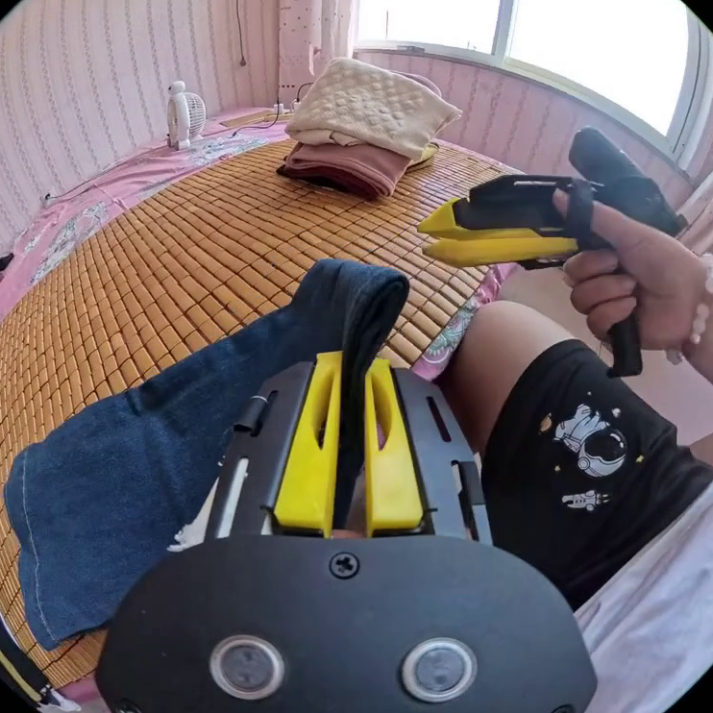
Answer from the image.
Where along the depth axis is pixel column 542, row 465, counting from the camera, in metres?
0.189 metres
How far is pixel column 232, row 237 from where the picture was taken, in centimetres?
41.9 centimetres
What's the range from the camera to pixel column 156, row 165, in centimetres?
69.6 centimetres
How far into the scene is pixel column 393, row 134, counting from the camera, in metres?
0.413 metres
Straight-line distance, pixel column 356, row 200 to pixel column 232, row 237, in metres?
0.249 metres
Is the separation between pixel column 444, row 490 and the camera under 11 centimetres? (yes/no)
yes
